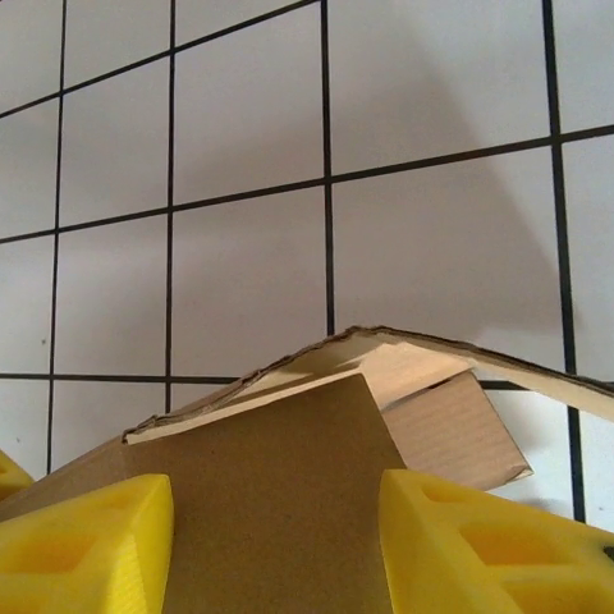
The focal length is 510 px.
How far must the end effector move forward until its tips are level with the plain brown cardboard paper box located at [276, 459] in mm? 12mm.
